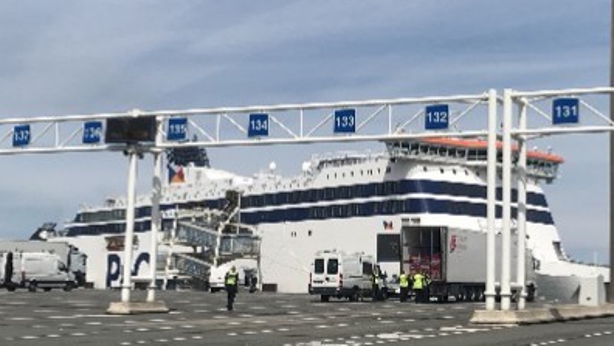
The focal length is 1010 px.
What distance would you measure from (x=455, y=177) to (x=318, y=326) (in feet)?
153

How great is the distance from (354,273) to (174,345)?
32312 mm

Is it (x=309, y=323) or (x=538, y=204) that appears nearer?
(x=309, y=323)

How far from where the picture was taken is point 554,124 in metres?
32.1

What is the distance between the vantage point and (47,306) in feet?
132

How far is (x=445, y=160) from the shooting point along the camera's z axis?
7327 centimetres

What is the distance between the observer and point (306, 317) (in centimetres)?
3419

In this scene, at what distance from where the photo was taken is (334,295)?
54.1 m

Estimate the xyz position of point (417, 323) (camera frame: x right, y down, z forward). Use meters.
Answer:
(3.43, 4.66, 31.12)

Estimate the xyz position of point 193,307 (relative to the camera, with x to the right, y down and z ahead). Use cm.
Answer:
(-456, 542, 4101)

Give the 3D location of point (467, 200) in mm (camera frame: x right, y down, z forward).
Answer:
(11929, 2081, 74413)

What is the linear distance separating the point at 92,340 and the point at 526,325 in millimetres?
14213

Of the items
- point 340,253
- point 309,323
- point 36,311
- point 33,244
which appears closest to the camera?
point 309,323

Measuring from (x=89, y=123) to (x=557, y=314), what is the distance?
18.8 meters

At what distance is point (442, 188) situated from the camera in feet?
239

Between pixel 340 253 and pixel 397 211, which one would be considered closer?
pixel 340 253

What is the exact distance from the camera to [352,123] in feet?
114

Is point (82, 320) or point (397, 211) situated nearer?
point (82, 320)

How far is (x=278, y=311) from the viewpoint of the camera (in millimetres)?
38972

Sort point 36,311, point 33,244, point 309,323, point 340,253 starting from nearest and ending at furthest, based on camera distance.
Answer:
point 309,323 < point 36,311 < point 340,253 < point 33,244

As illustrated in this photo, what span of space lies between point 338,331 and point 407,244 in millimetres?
27603

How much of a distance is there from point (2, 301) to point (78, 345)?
80.4 ft

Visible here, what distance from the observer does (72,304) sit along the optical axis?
139ft
